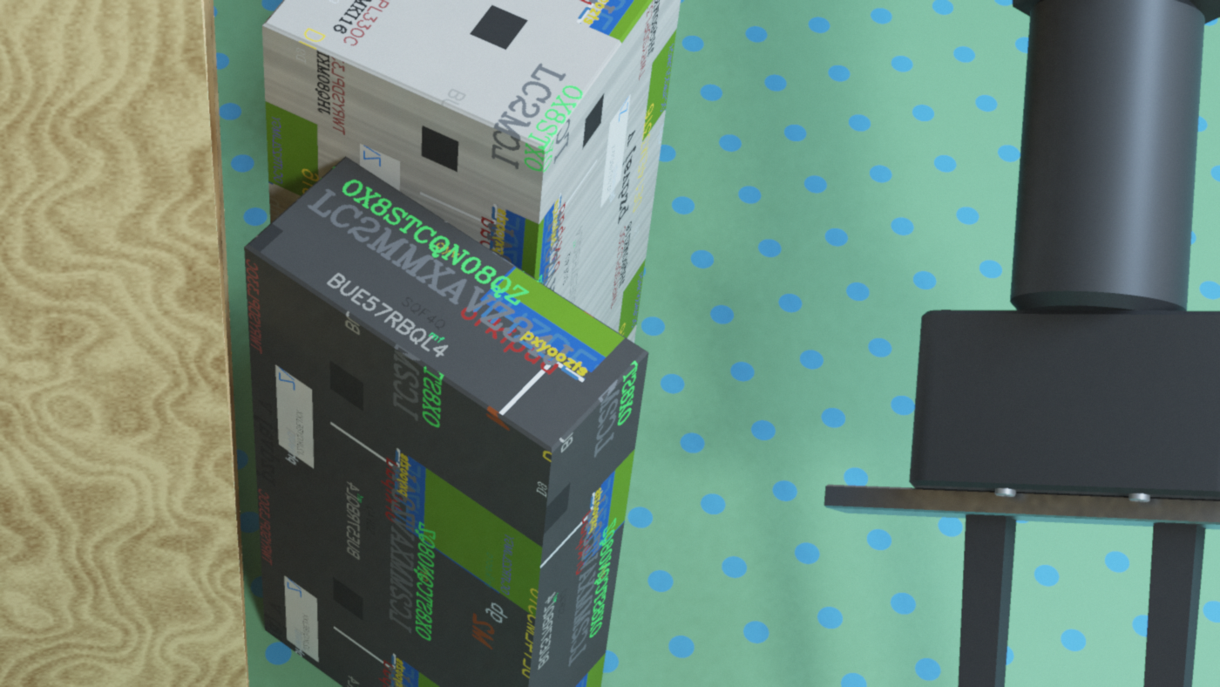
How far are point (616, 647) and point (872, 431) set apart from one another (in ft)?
0.377

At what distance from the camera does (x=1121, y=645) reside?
0.820 m

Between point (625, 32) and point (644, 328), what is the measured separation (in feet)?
0.752

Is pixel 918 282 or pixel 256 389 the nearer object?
pixel 256 389

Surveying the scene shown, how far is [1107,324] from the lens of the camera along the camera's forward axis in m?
0.660

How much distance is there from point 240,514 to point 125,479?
0.269 metres

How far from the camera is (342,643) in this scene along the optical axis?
772 millimetres

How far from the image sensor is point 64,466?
55.1 centimetres

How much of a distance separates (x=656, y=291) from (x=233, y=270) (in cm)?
13.6

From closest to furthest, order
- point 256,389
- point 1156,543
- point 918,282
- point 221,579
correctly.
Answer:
point 221,579
point 1156,543
point 256,389
point 918,282

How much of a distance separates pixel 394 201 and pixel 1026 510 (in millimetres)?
172

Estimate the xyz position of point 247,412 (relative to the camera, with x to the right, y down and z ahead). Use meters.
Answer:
(-0.112, 0.021, 0.847)

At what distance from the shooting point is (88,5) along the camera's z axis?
0.447 metres

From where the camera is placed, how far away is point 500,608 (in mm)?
695

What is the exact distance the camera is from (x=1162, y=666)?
0.650 metres

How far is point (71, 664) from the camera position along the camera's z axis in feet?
2.014

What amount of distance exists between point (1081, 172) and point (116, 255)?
262 mm

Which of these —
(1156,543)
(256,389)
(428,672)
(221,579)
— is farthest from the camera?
(428,672)

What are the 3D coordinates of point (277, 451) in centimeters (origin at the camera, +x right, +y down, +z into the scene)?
(-8.7, 2.8, 71.8)

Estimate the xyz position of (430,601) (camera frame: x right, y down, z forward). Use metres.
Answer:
(-0.047, 0.068, 0.718)

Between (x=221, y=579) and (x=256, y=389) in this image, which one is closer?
(x=221, y=579)

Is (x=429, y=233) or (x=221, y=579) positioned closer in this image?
(x=221, y=579)

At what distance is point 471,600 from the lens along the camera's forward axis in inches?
27.66
